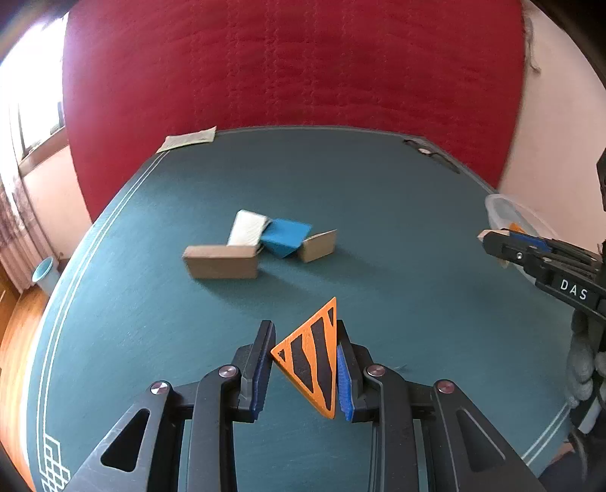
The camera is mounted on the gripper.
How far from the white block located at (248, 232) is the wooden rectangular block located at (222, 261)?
Just about 4.2 centimeters.
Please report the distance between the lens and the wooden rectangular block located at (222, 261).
I'd estimate 17.1 centimeters.
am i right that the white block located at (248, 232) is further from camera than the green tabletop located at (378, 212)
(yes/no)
no
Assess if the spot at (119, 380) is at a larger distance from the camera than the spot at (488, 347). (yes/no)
no
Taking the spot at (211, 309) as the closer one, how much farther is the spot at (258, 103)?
The spot at (258, 103) is 33.8 centimeters farther back.
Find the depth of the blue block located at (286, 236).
Maybe 19.6 centimeters.
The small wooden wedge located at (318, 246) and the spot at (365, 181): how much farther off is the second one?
12.7 centimeters.
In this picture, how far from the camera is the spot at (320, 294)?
Around 18.2 centimeters.
